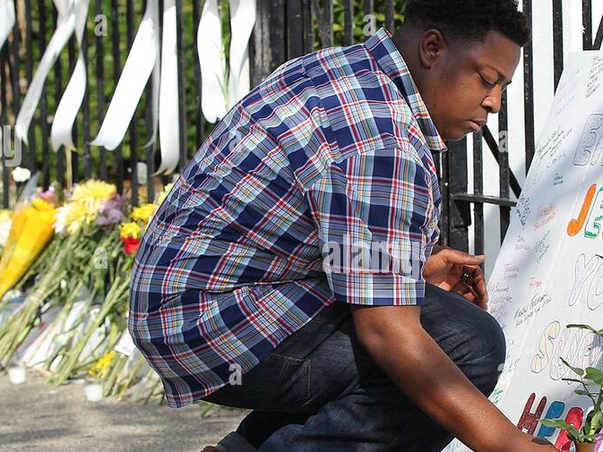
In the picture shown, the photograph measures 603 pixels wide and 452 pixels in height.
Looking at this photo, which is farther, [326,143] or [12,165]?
[12,165]

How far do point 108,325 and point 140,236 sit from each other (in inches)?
16.0

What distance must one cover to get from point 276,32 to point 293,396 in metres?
2.71

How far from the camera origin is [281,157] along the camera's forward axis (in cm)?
346

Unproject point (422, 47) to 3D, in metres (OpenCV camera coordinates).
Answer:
(0.28, -0.42, 3.50)

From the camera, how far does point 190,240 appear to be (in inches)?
141

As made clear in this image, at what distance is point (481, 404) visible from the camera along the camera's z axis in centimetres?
308

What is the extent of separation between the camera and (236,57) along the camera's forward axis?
615 cm

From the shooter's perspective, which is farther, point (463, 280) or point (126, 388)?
point (126, 388)

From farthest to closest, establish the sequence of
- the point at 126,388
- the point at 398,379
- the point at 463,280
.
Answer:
the point at 126,388 → the point at 463,280 → the point at 398,379

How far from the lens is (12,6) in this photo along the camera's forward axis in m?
7.55

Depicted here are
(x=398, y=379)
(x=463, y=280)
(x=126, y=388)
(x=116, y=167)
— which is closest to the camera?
(x=398, y=379)

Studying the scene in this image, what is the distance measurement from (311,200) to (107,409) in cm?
262

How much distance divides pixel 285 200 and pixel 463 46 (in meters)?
0.55

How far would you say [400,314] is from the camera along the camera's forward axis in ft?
10.6

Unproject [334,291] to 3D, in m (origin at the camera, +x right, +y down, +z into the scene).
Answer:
(0.07, 0.14, 3.29)

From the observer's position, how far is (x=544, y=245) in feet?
13.5

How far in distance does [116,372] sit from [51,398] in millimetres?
277

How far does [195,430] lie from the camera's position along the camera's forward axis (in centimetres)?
532

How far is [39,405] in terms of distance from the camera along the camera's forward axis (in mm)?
5894

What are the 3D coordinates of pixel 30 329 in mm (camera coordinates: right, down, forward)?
(-1243, 477, 6847)

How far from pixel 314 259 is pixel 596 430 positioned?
79 centimetres

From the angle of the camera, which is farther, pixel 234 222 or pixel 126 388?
pixel 126 388
